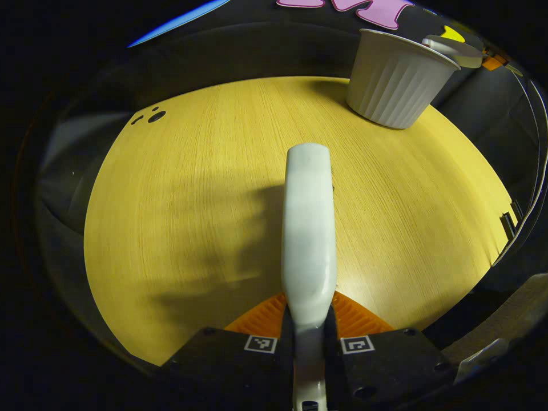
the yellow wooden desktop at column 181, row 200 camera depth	244 millimeters.
